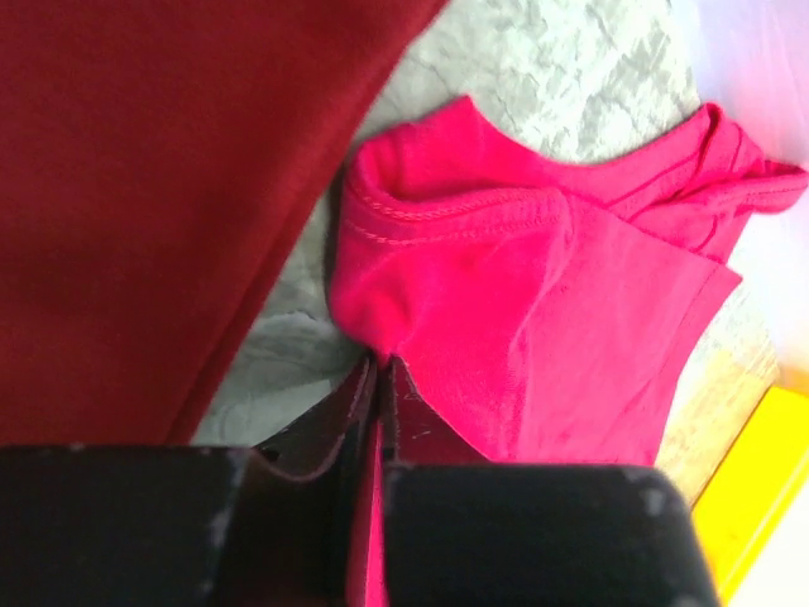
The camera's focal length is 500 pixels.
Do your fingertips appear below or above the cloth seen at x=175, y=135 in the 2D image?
Below.
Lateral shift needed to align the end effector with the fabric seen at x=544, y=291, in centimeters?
5.3 cm to the right.
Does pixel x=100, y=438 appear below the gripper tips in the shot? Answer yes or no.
Yes.
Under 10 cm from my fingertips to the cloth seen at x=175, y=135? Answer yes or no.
Yes.
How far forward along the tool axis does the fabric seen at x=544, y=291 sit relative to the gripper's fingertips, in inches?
~1.2 in.
